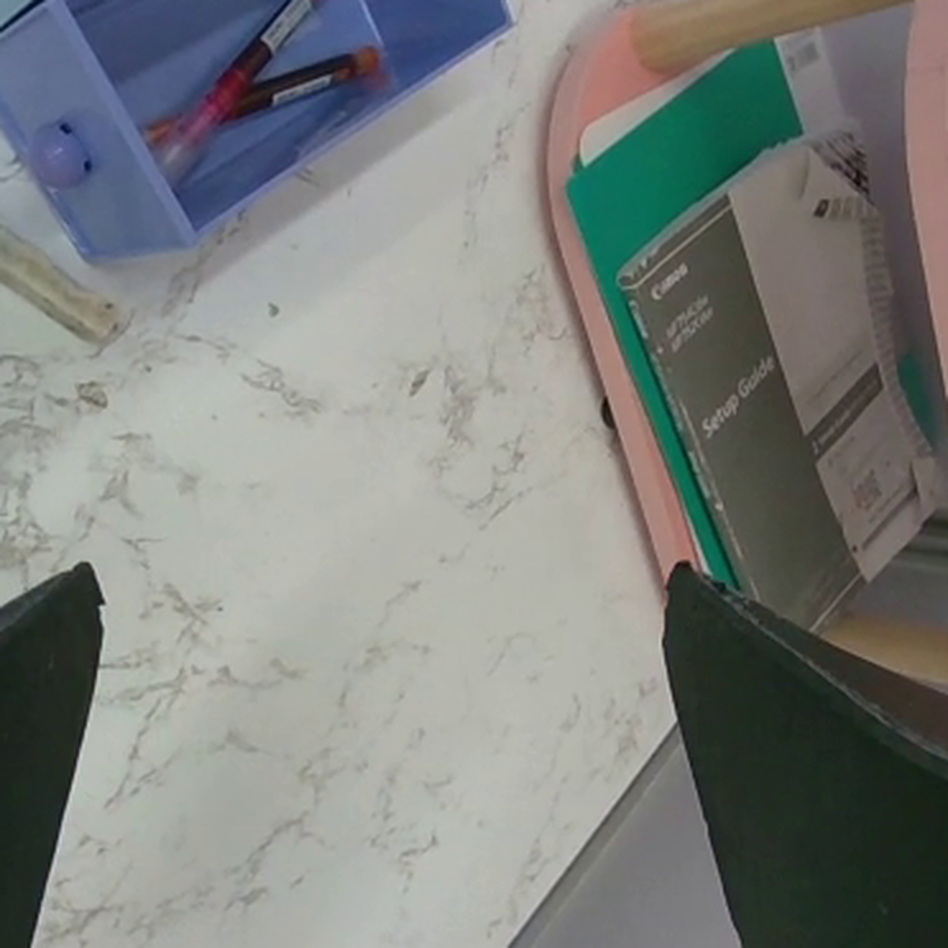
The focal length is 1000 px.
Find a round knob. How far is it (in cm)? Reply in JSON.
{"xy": [57, 157], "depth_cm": 29.7}
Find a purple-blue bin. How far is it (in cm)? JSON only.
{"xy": [121, 49], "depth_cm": 34.6}
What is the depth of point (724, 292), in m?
0.513
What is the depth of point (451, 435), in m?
0.461
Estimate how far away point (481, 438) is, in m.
0.473
